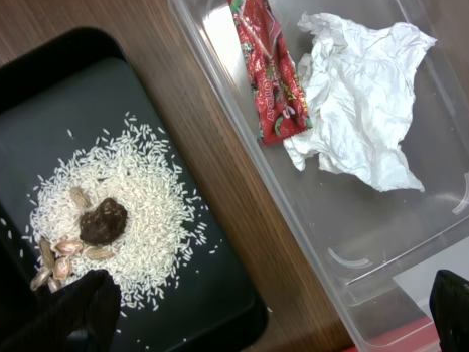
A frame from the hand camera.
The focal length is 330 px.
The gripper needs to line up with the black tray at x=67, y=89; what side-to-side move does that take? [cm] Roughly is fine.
17cm to the left or so.
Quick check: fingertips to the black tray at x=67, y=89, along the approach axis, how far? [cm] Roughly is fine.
20cm more.
